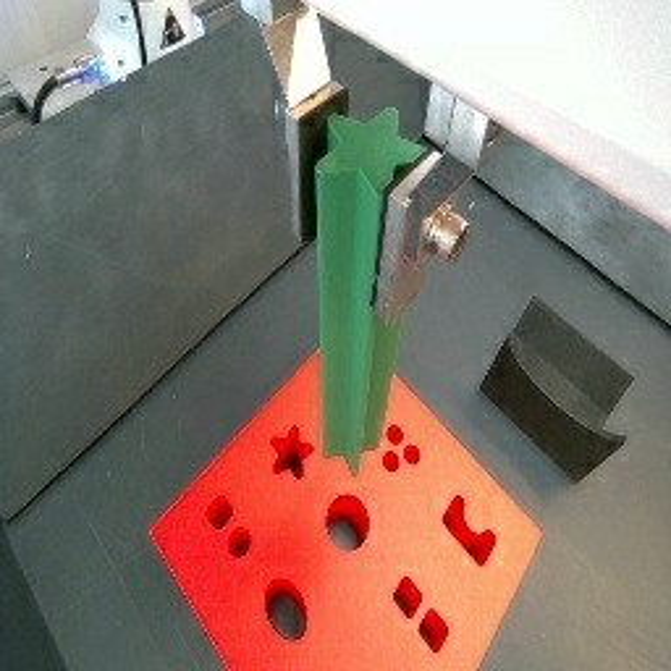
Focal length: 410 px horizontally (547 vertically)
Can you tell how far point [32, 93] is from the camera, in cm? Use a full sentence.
The distance between the lens and point [32, 93] is 60.5 centimeters.
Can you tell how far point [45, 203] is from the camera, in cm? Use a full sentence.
The distance between the lens and point [45, 203] is 36.2 centimeters.
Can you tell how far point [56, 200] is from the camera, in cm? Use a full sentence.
The distance between the lens and point [56, 200] is 36.6 centimeters.
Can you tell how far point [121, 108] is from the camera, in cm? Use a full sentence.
The distance between the lens and point [121, 108] is 39.3 centimeters.
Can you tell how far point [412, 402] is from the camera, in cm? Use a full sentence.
The distance between the lens and point [412, 402] is 38.8 centimeters.
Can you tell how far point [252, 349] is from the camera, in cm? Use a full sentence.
The distance between the lens and point [252, 349] is 46.2 centimeters.
